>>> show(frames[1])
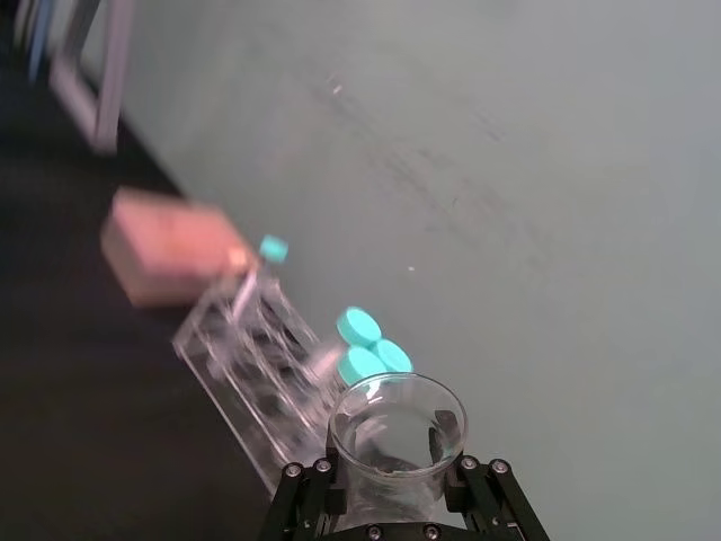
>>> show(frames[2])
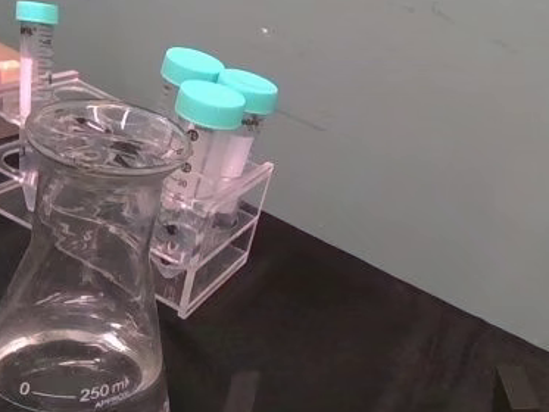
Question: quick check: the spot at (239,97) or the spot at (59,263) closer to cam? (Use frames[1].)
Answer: spot at (59,263)

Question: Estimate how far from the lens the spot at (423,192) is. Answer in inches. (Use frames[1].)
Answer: 22.2

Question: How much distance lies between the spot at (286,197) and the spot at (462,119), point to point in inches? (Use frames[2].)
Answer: 10.2

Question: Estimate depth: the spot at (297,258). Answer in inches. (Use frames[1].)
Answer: 25.7

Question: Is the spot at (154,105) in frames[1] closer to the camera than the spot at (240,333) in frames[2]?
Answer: no

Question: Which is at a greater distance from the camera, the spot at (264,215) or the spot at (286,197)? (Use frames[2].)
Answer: spot at (286,197)

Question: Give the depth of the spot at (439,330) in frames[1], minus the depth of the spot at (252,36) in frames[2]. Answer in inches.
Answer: -5.7

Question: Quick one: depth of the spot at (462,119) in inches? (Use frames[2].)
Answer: 25.4

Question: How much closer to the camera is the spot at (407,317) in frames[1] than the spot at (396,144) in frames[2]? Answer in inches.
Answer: 3.9

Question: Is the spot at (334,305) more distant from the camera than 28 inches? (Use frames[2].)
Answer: no

